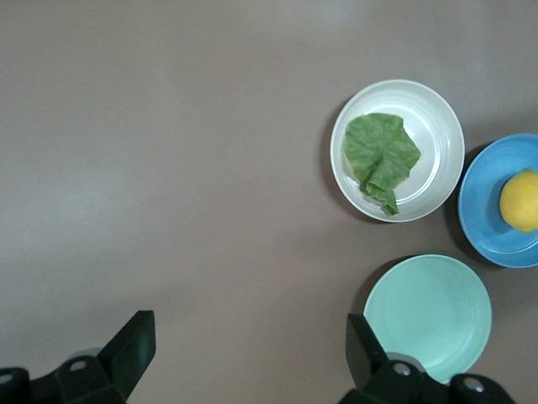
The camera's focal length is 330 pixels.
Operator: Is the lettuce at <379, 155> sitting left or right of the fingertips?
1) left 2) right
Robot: 2
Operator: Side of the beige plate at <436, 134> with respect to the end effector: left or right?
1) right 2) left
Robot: 1
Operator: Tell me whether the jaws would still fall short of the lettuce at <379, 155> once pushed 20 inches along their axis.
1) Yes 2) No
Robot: 2
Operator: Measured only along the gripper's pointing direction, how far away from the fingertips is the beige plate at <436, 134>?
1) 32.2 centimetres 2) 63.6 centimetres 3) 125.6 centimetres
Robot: 1
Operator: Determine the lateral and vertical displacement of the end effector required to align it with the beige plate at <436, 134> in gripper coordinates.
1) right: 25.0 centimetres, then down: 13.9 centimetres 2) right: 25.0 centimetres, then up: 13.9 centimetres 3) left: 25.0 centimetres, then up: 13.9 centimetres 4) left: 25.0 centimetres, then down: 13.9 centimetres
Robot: 2
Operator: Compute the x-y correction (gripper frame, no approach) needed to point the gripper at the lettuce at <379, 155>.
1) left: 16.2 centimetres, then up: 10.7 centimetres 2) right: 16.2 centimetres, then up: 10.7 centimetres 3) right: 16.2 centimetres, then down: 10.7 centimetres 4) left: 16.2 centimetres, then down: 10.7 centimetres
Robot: 2
